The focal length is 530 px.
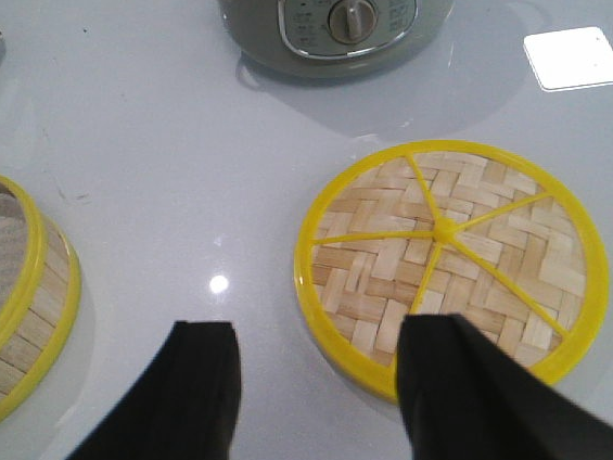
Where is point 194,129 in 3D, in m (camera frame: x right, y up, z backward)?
(-0.111, 0.100, -0.527)

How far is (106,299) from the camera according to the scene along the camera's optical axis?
0.43 metres

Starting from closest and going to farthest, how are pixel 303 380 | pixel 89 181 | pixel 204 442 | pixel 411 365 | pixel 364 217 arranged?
pixel 204 442 < pixel 411 365 < pixel 303 380 < pixel 364 217 < pixel 89 181

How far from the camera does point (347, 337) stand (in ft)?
1.20

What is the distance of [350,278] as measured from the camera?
382 mm

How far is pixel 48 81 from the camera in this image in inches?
23.61

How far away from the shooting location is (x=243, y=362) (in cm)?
38.9

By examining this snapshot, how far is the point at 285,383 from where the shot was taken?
37.6 cm

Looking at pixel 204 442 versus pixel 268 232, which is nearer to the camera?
pixel 204 442

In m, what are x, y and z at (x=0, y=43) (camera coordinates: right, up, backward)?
(-0.375, 0.228, -0.653)

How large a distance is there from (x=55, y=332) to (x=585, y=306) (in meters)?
0.37

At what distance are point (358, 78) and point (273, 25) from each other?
108mm

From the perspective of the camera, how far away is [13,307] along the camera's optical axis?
362 millimetres

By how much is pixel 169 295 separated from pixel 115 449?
0.36 m

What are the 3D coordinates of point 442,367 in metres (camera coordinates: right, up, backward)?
(0.023, -0.023, -0.092)

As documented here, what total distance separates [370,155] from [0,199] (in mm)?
312

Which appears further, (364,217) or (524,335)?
(364,217)

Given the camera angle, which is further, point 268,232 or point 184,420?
point 268,232

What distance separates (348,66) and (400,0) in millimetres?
75

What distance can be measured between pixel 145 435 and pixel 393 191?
0.36 metres

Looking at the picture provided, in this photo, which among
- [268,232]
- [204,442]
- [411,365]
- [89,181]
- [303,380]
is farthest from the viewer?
[89,181]

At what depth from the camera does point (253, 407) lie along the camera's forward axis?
37.0 centimetres

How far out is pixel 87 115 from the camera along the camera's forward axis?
0.56m
